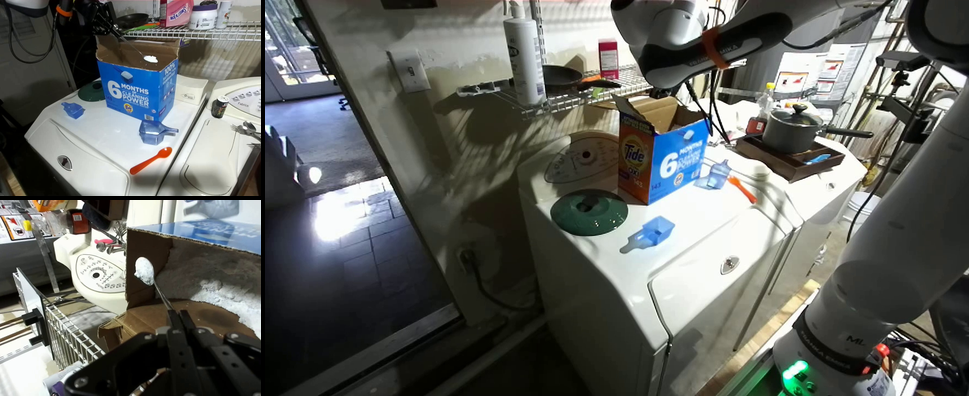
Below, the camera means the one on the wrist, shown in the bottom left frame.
Compute the depth of pixel (x=135, y=217) in camera coordinates. -> Depth: 24.4 inches.
Tell me how far into the scene pixel (x=239, y=320) sits, measured from the camera. -> Looks like 14.0 inches.
Measure pixel (x=64, y=374) to pixel (x=76, y=272), straight line. -> About 17.7 inches.
Can you tell me which is farther away, pixel (x=64, y=374) or pixel (x=76, y=272)? -> The more distant is pixel (x=76, y=272).
How far is pixel (x=50, y=341) from where the picture was taken? -> 27.2 inches, roughly.
Is pixel (x=44, y=290) set back farther from the camera than pixel (x=90, y=216)? -> yes
Quick check: how far is pixel (x=44, y=290) from pixel (x=50, y=341)? -> Around 27.1 inches.
how far pixel (x=239, y=320) from pixel (x=135, y=217) -> About 17.1 inches, straight-line.
